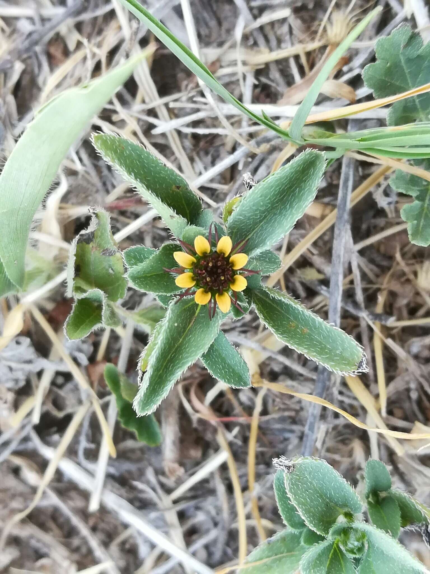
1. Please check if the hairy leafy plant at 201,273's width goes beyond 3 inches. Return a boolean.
False
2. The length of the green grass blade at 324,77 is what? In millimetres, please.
~25 millimetres
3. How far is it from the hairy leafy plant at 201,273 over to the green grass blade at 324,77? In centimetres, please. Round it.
~4 centimetres
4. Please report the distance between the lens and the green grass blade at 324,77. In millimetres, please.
~105 millimetres
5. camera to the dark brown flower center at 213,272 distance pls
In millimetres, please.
~104 millimetres
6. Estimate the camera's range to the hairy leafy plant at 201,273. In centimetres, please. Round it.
~10 centimetres
